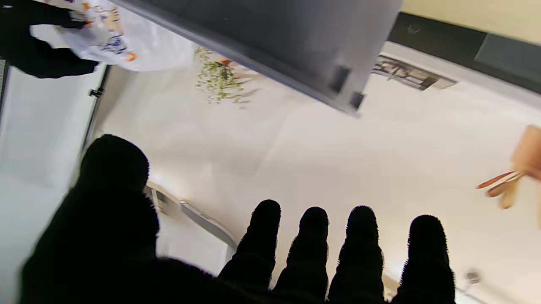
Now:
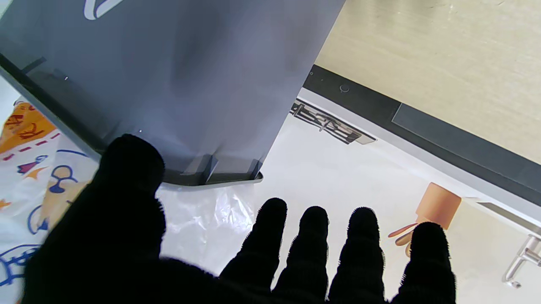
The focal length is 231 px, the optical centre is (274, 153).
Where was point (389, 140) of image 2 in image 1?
[474, 81]
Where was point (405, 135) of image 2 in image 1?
[494, 73]
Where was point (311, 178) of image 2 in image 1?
[381, 132]
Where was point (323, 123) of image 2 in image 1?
[391, 71]
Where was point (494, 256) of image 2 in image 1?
out of view
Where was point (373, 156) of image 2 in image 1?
[455, 102]
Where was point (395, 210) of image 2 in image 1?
[486, 159]
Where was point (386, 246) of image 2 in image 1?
[476, 199]
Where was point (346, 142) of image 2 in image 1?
[421, 88]
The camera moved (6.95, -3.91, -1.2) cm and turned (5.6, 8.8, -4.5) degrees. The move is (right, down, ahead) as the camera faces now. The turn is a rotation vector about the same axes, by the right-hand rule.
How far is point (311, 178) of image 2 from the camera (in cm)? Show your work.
Match in image 1: (381, 132)
Lens distortion: small
Without the rotation = (381, 132) rotated by (-5.6, -8.8, 4.5) degrees = (341, 162)
Shift in x = 341 - 311 = 30 px
Pixels from centre = 341 - 274 = 67 px
Depth = (focal length * move right - pixels from centre * move ahead) / shift = (231 * 6.95 - 67 * (-1.2)) / 30 = (1605.45 - (-80.4)) / 30 = 1685.85 / 30 = 56.2 cm
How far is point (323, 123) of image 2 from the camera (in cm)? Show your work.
Match in image 1: (391, 71)
Lens distortion: small
Without the rotation = (391, 71) rotated by (-5.6, -8.8, 4.5) degrees = (352, 107)
Shift in x = 352 - 323 = 29 px
Pixels from centre = 352 - 274 = 78 px
Depth = (focal length * move right - pixels from centre * move ahead) / shift = (231 * 6.95 - 78 * (-1.2)) / 29 = (1605.45 - (-93.6)) / 29 = 1699.05 / 29 = 58.6 cm
